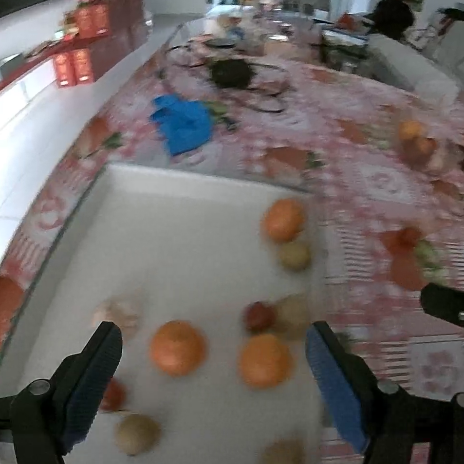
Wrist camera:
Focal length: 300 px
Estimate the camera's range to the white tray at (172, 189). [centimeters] 29.0 centimeters
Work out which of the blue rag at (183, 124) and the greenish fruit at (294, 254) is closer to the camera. The greenish fruit
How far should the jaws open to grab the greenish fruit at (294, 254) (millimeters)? 27 millimeters
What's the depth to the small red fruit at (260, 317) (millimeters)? 198 millimeters
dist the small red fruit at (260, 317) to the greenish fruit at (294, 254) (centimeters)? 6.5 centimeters
